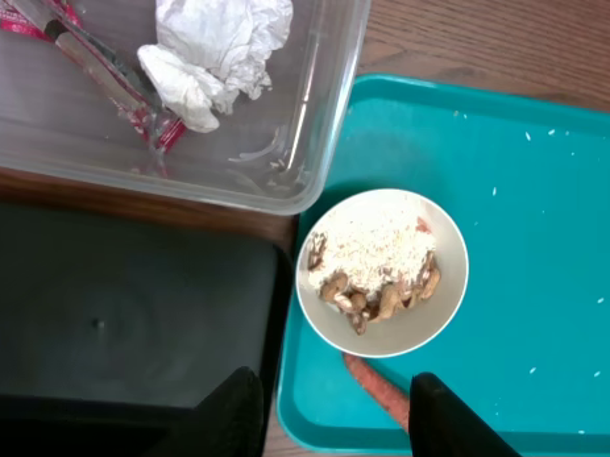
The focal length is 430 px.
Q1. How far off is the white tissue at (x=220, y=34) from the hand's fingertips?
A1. 229 millimetres.

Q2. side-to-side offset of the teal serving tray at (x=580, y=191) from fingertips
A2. 199 millimetres right.

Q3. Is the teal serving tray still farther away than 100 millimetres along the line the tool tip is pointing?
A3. Yes.

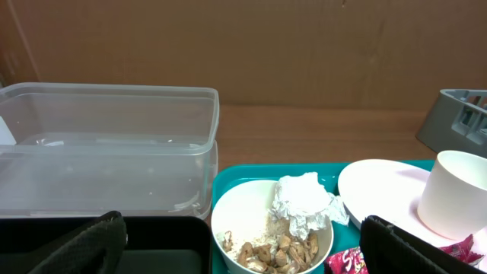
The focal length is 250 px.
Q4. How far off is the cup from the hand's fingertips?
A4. 296 millimetres.

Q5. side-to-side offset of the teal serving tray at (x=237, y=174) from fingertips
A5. 11 millimetres left.

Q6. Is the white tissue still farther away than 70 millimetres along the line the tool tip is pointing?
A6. Yes.

